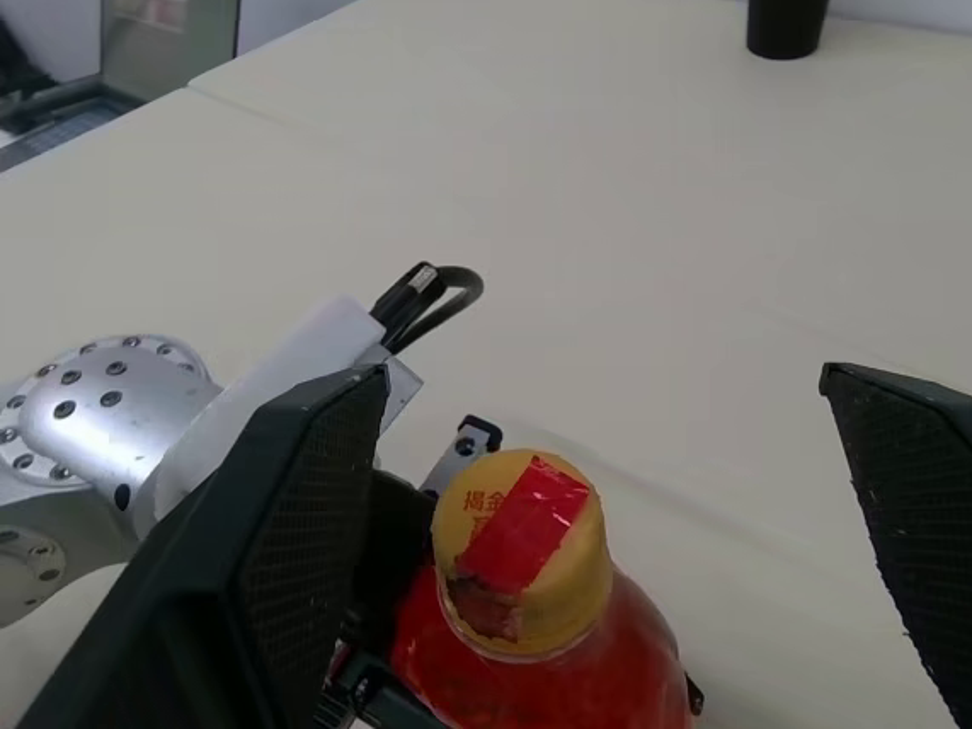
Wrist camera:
In image pixel coordinates, with x growing rightward, does the laptop have a smaller x value than the yellow cap at (562, 602)?
Answer: yes
Moving the laptop and the yellow cap at (562, 602) only sideways so that one eclipses the other as seen from the camera, which does the eclipsing, the laptop or the yellow cap at (562, 602)?
Answer: the yellow cap
Suppose the picture is mirrored top-to-bottom. Is the laptop then to the right or left of the yellow cap at (562, 602)?
Answer: left
Assuming they are the same real size, which would fill more of this camera's frame, the laptop or the yellow cap at (562, 602)?
Answer: the yellow cap
Rejecting the object shown higher in the frame, which of the bottle at (523, 634) or the laptop would be chosen?
Answer: the bottle
